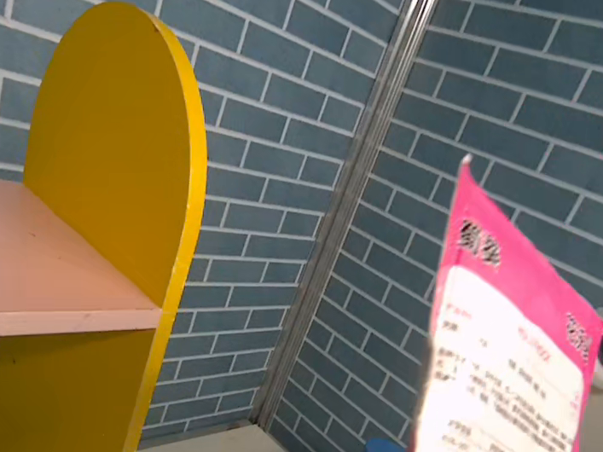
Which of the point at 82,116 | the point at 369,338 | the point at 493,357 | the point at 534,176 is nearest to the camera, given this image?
the point at 493,357

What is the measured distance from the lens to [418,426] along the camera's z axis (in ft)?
0.47

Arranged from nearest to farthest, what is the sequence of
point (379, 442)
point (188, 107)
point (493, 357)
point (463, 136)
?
point (493, 357)
point (188, 107)
point (379, 442)
point (463, 136)

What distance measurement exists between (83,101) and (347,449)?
75.7 centimetres

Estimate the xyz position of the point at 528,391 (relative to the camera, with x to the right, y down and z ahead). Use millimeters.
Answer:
(70, 49, 183)

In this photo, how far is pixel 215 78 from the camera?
73.8 cm

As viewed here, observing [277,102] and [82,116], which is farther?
[277,102]

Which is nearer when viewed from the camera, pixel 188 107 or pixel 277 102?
pixel 188 107

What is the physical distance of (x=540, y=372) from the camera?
190mm

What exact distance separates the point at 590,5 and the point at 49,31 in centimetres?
62.5

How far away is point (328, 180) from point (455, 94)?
212 millimetres

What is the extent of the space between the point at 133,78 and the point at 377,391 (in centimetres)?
71.0

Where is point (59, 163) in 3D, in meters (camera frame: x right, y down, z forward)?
(-0.173, -0.040, 0.404)

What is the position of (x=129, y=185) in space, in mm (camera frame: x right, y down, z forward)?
(-107, -22, 353)

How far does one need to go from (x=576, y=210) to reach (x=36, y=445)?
68.2cm

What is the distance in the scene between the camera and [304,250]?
0.99 m

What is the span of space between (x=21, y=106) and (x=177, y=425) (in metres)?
0.57

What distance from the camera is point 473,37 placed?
885 millimetres

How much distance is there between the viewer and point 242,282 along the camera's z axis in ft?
3.01

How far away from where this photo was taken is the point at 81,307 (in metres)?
0.29

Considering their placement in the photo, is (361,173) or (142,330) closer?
(142,330)

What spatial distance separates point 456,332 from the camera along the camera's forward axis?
0.528ft

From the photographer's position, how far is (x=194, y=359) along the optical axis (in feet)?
2.97
